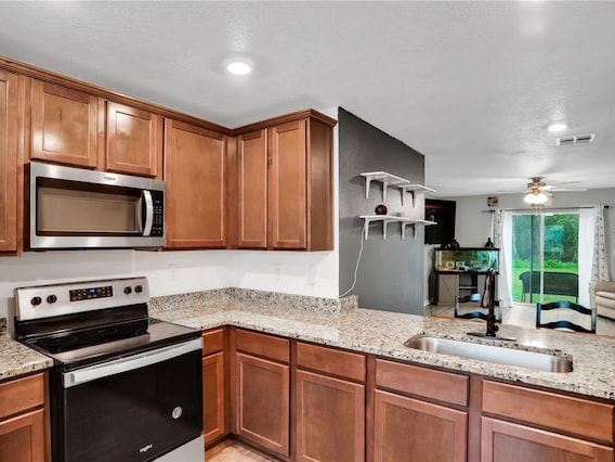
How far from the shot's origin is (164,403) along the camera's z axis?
207cm

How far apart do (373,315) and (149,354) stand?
1.48 meters

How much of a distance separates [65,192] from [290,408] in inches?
69.2

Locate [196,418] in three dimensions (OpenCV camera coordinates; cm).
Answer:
(-64, 107, 225)

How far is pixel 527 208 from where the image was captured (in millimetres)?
8014

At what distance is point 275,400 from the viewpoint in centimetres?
241

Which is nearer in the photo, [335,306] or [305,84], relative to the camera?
[305,84]

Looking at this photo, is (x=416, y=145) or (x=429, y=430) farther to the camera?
(x=416, y=145)

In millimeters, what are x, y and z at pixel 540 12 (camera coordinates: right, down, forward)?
(961, -900, 1656)

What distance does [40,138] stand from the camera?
1.99 metres

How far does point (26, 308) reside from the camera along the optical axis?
2.07 metres

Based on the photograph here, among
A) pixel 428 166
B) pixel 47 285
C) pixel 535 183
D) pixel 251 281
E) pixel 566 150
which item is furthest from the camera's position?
pixel 535 183

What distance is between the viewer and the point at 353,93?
2573 mm

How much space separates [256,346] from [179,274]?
0.97 metres

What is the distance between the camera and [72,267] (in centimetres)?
243

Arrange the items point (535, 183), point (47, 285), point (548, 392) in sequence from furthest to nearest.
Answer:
point (535, 183) > point (47, 285) > point (548, 392)

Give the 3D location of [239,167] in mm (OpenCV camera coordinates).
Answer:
(-526, -491, 3038)

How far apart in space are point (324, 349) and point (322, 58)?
1.56 metres

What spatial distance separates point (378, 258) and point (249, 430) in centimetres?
165

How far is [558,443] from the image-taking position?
158 centimetres

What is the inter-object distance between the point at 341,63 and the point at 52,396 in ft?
7.01

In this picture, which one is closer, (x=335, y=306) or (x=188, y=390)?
(x=188, y=390)

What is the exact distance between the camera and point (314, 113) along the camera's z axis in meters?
2.65
